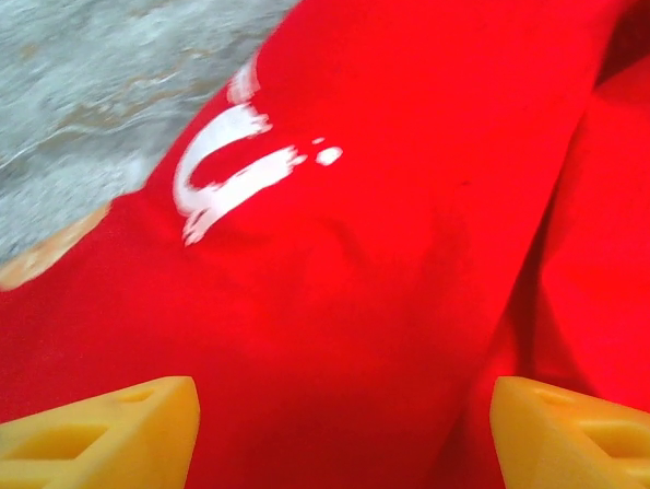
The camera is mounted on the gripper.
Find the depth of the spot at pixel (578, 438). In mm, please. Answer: ~64 mm
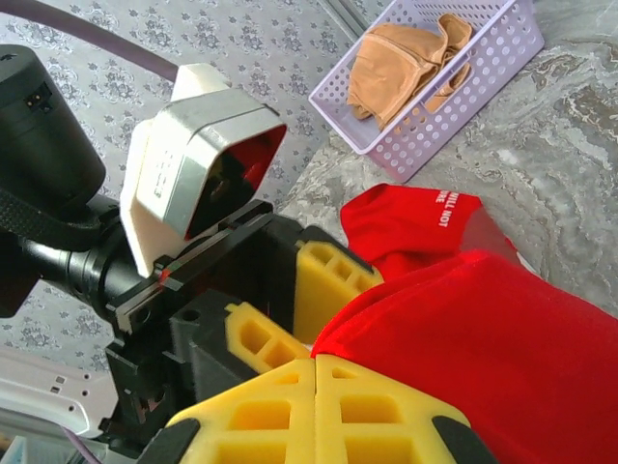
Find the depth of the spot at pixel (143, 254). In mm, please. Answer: ~154 mm
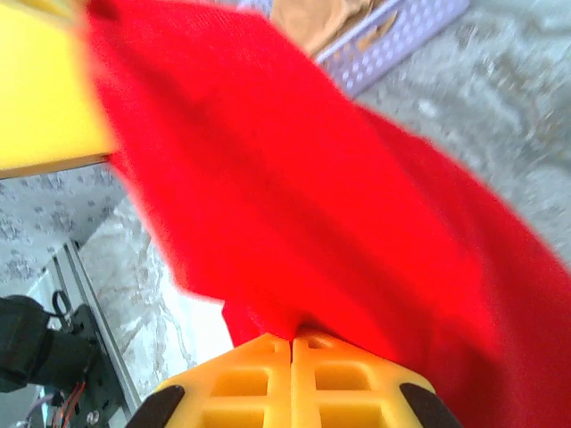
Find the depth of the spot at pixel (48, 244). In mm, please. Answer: ~663 mm
